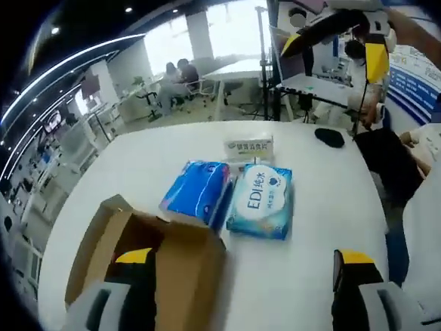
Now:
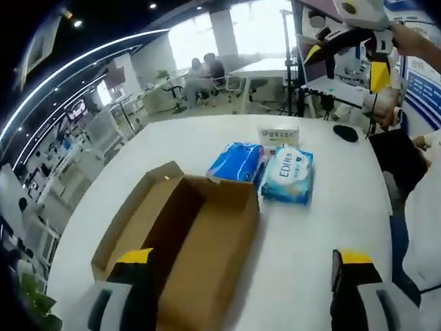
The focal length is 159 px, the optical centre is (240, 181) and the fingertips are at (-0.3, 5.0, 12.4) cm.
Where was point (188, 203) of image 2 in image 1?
[145, 240]
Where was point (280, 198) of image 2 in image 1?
[250, 233]
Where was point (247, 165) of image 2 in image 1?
[207, 194]
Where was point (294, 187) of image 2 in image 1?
[268, 222]
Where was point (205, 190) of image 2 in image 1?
[161, 227]
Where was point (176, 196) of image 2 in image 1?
[129, 233]
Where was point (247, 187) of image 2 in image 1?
[203, 230]
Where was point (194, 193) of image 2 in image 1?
[150, 230]
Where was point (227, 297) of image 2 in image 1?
out of view
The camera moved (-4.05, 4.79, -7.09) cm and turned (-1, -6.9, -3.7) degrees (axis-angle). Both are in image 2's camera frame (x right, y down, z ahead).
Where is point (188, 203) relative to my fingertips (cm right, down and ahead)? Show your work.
Same point in image 1: (145, 240)
Lens distortion: too large to triangulate
Estimated depth ≈ 33.0 cm
Right of the camera ≈ -11.4 cm
Down from the camera ≈ 4.8 cm
From the fingertips = (right, down, depth) - fingertips = (-11.4, 4.8, 33.0) - (-0.3, 5.0, 12.4) = (-11.1, -0.2, 20.6) cm
Between the fingers? no
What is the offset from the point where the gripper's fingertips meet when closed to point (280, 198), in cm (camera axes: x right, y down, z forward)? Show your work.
Same point in image 1: (250, 233)
Lens distortion: small
Without the rotation = (250, 233) rotated by (1, 6.9, 3.7) degrees = (266, 232)
Parallax in y = 232 - 198 = 34 px
Pixels from centre = 232 - 181 = 51 px
Depth = (focal length × move down - pixels from centre × move ahead) / parallax = (159 × 4.79 - 51 × (-7.09)) / 34 = (761.61 - (-361.59)) / 34 = 1123.2 / 34 = 33.0 cm
Right of the camera = (x - centre x) × depth / focal length = (280 - 240) × 33.0 / 159 = 8.3 cm
Down from the camera = (y - centre y) × depth / focal length = (198 - 181) × 33.0 / 159 = 3.5 cm
From the fingertips = (right, down, depth) - fingertips = (8.3, 3.5, 33.0) - (-0.3, 5.0, 12.4) = (8.6, -1.5, 20.6) cm
Between the fingers? no
